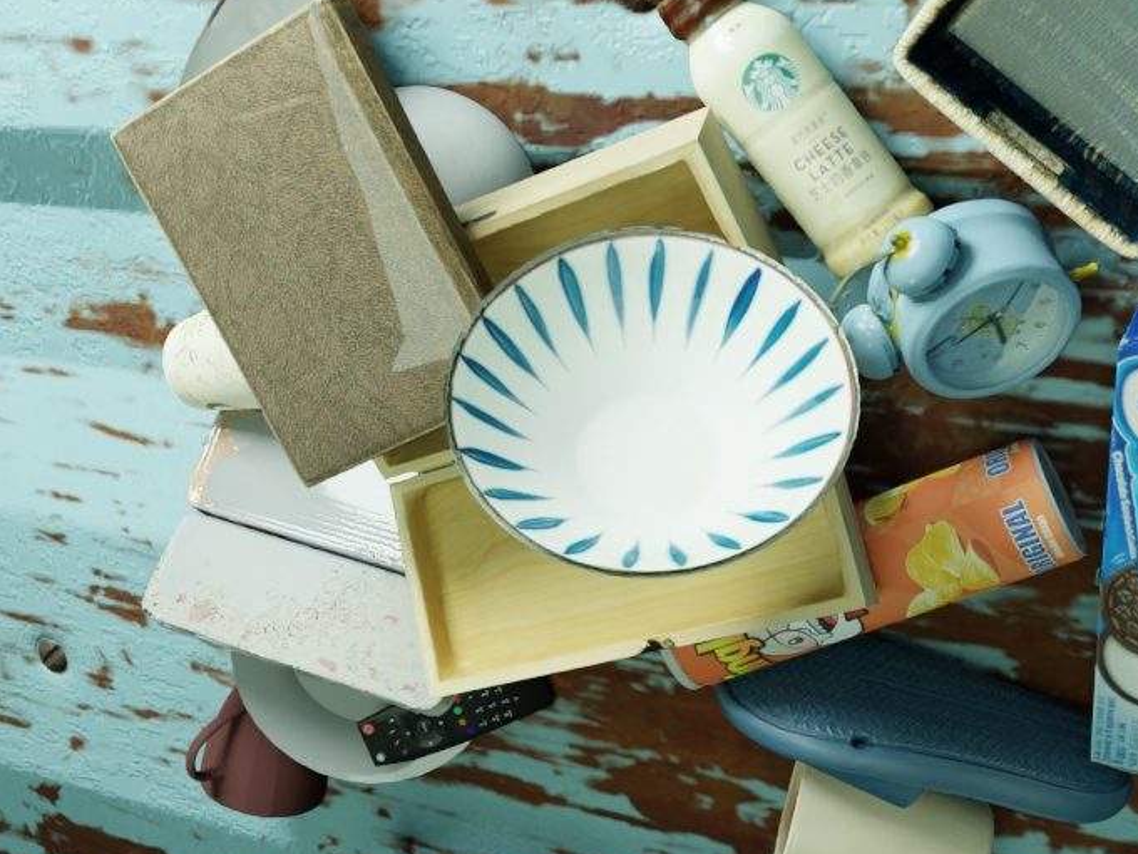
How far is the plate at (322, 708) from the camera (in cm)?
98.7
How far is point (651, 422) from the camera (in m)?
0.650
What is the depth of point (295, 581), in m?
0.912
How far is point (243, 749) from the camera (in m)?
0.985
